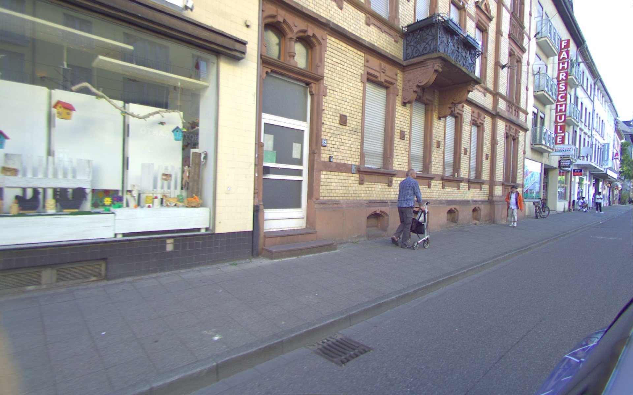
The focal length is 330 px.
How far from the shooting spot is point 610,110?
42.0 m

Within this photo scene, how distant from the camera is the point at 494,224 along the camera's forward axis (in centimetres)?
1272

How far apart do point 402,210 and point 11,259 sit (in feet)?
22.0

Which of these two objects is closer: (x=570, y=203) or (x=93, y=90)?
(x=93, y=90)

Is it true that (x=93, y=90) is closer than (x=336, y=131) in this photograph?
Yes

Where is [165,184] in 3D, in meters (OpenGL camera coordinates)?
(-2.26, 0.15, -5.07)

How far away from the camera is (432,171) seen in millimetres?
10337

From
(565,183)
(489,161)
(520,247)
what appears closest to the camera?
(520,247)

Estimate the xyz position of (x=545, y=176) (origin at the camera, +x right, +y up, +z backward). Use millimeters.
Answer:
(14576, 1049, -20465)

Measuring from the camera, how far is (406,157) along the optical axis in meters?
9.30

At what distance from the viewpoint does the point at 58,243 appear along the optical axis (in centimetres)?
377

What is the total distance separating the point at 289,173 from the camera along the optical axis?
21.9ft

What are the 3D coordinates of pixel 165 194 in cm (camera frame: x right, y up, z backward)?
(-218, -1, -489)

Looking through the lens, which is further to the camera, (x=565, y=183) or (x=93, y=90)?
(x=565, y=183)

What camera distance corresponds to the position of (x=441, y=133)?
35.2 feet

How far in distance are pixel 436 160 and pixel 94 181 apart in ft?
30.6

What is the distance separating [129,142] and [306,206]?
137 inches

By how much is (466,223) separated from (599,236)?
4.70m

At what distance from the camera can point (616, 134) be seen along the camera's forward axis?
4908cm

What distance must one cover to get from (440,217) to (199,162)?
817 centimetres

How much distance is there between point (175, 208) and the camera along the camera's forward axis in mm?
4795

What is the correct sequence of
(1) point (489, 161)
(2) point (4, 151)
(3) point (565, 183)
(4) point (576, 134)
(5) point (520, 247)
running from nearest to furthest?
(2) point (4, 151)
(5) point (520, 247)
(1) point (489, 161)
(3) point (565, 183)
(4) point (576, 134)

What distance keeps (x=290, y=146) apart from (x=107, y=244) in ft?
12.3
